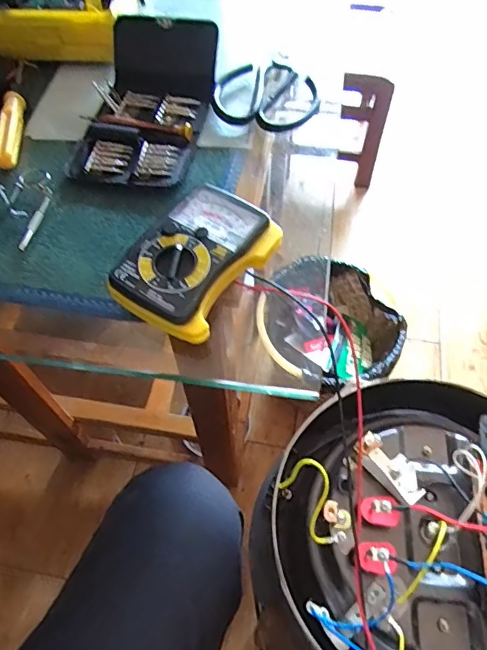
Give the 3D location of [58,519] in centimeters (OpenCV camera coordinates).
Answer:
(-35.1, 36.9, 92.0)

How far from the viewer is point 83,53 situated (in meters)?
0.505

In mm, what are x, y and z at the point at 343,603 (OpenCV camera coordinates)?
(82, 228, 397)

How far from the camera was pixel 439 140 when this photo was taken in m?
1.467

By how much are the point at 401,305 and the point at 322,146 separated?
2.038 feet

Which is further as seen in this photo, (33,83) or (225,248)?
(33,83)

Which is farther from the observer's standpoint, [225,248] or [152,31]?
[152,31]

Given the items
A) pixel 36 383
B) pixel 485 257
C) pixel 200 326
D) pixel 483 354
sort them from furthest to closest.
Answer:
1. pixel 485 257
2. pixel 483 354
3. pixel 36 383
4. pixel 200 326

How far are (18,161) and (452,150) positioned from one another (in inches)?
53.89

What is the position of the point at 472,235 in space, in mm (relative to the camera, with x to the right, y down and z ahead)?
(626, -244, 1323)

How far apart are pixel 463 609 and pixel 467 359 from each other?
31.24 inches

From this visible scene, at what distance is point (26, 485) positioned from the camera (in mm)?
942

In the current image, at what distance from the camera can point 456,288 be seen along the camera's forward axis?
1235mm

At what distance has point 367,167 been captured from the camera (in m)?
1.349

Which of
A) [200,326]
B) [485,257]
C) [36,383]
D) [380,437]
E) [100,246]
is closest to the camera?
[200,326]

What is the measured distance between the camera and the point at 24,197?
415mm

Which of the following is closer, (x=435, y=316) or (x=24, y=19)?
(x=24, y=19)

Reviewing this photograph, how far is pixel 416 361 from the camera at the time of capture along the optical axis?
108.1 centimetres

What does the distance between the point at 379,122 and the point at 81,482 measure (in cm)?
107.7

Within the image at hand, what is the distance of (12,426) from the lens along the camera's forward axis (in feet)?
3.331

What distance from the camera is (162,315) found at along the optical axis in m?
0.318

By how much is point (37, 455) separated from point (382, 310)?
28.62 inches

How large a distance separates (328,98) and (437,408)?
1012 mm
